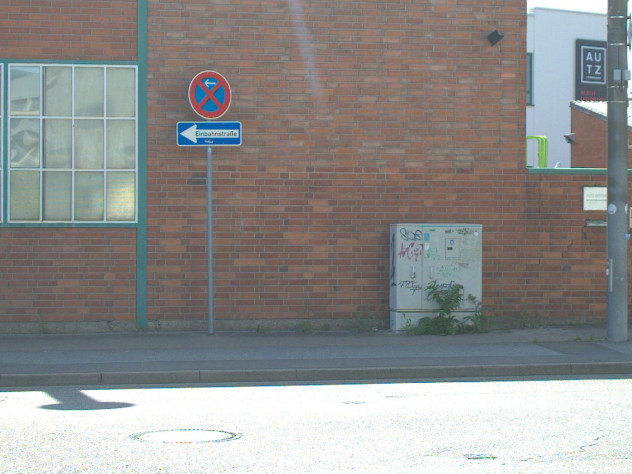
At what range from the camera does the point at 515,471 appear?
31.4 ft

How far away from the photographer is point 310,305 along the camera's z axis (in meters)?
19.9

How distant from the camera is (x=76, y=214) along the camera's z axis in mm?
19356

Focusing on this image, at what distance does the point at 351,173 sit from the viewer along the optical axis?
20.0 m

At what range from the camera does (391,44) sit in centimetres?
2006

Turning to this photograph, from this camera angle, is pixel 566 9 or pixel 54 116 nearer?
pixel 54 116

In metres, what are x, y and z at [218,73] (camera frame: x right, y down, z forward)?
(-1.20, -2.00, 19.26)

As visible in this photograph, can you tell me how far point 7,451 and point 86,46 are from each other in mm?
9655

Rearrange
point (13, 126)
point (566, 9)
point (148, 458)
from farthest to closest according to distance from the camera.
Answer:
point (566, 9) > point (13, 126) > point (148, 458)

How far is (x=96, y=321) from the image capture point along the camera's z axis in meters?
19.4

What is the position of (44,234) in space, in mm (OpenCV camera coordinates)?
(-3361, -27, 19294)

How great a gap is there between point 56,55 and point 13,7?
0.79 meters

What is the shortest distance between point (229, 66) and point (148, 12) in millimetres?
1212

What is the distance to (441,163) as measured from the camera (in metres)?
20.2

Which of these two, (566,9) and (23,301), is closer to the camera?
(23,301)

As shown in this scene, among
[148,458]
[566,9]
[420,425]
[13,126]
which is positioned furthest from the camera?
[566,9]

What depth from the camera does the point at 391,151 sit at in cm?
2003

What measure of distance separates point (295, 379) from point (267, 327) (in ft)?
12.2

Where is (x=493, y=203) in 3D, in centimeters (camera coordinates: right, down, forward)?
(229, -43, 2029)

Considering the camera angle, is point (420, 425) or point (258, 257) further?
point (258, 257)

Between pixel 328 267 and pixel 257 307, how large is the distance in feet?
3.42

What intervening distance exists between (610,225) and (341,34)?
4.33 m

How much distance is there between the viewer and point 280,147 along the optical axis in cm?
1973
